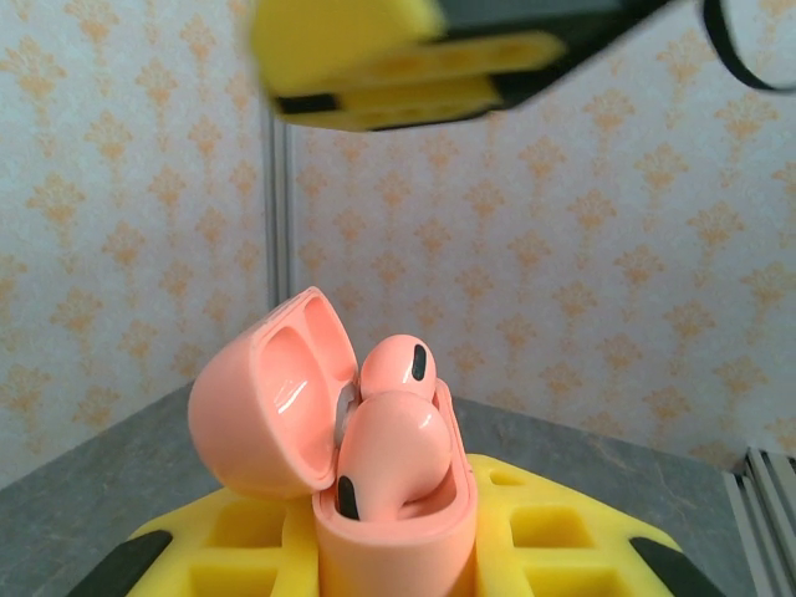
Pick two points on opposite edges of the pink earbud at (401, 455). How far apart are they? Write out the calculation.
Physical size ≈ 1.4 cm
Edge pixels: (338, 455), (450, 455)
Apparent size = 450 − 338 = 112 px
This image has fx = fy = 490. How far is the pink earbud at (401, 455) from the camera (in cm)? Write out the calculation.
Depth = focal length × physical size ÷ apparent size = 490 × 1.4 ÷ 112 = 6.1 cm
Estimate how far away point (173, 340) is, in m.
0.68
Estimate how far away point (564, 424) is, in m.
0.73
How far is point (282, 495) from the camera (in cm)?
6.0
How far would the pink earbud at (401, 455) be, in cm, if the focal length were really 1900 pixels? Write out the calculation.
Depth = focal length × physical size ÷ apparent size = 1900 × 1.4 ÷ 112 = 23.8 cm
